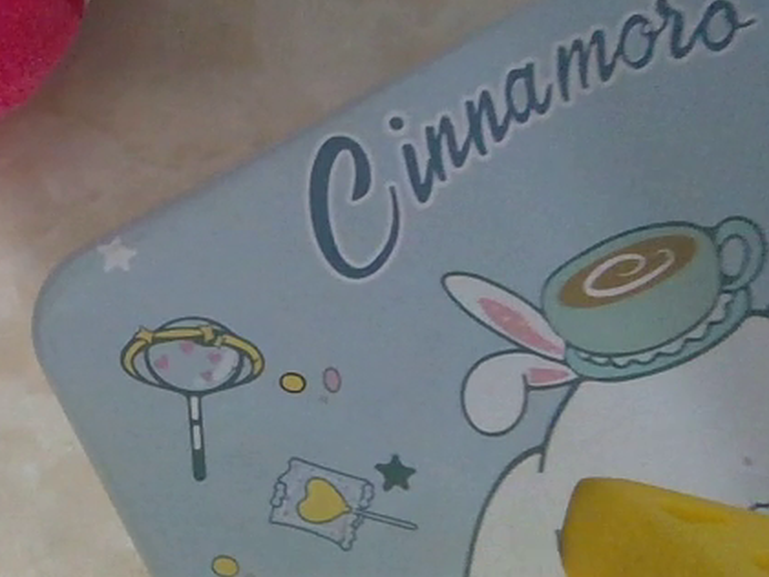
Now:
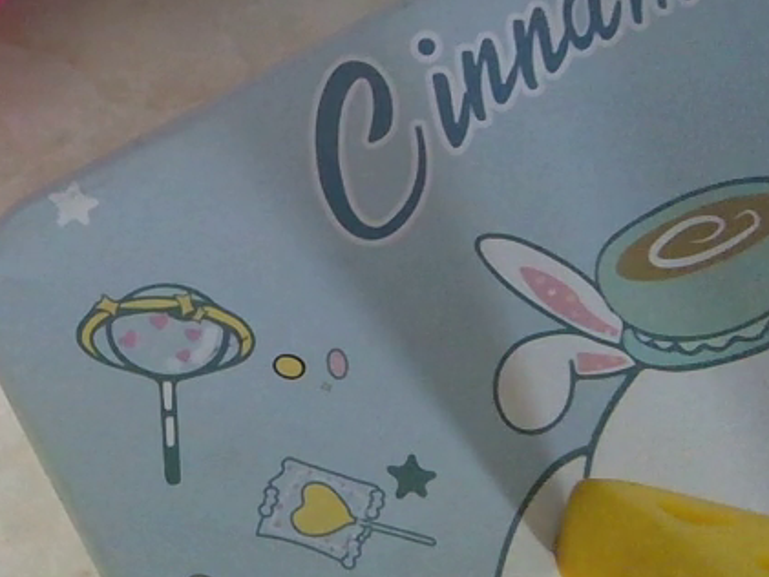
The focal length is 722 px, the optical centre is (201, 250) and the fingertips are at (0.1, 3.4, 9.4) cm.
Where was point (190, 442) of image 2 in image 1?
[213, 446]
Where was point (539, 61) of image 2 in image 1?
[488, 133]
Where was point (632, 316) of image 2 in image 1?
[573, 337]
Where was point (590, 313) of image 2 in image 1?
[538, 335]
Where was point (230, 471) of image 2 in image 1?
[246, 469]
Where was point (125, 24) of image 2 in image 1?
[146, 95]
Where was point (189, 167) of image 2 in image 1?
[205, 222]
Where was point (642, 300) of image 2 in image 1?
[580, 323]
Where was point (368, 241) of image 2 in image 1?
[353, 280]
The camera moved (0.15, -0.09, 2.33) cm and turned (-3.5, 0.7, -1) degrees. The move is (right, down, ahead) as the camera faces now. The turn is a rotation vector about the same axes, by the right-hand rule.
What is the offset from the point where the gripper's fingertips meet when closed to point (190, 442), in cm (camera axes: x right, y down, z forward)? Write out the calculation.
In image 1: (213, 446)
Lens distortion: small
Corrected for the turn = (213, 446) rotated by (3.5, -0.7, 1) degrees = (201, 399)
Parallax in y = 399 - 442 = -43 px
Pixels from centre = 399 - 250 = 149 px
Depth = (focal length * move down - pixels from centre * move ahead) / parallax = (722 * (-0.09) - 149 * 2.33) / (-43) = (-64.98 - 347.17) / (-43) = -412.15 / (-43) = 9.6 cm
Right of the camera = (x - centre x) * depth / focal length = (190 - 201) * 9.6 / 722 = -0.1 cm
Down from the camera = (y - centre y) * depth / focal length = (442 - 250) * 9.6 / 722 = 2.6 cm
Offset = (right, down, depth) - fingertips = (-0.1, 2.6, 9.6) - (0.1, 3.4, 9.4) = (-0.2, -0.8, 0.2) cm
Is that point where the fingertips would close? maybe
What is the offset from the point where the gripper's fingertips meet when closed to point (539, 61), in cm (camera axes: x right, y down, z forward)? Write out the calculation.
In image 1: (488, 133)
Lens distortion: small
Corrected for the turn = (488, 133) rotated by (3.5, -0.7, 1) degrees = (483, 93)
Parallax in x = 483 - 539 = -56 px
Pixels from centre = 483 - 201 = 282 px
Depth = (focal length * move right - pixels from centre * move ahead) / parallax = (722 * 0.15 - 282 * 2.33) / (-56) = (108.3 - 657.06) / (-56) = -548.76 / (-56) = 9.8 cm
Right of the camera = (x - centre x) * depth / focal length = (539 - 201) * 9.8 / 722 = 4.6 cm
Down from the camera = (y - centre y) * depth / focal length = (61 - 250) * 9.8 / 722 = -2.6 cm
Offset = (right, down, depth) - fingertips = (4.6, -2.6, 9.8) - (0.1, 3.4, 9.4) = (4.5, -6.0, 0.4) cm
Is that point where the fingertips would close? no
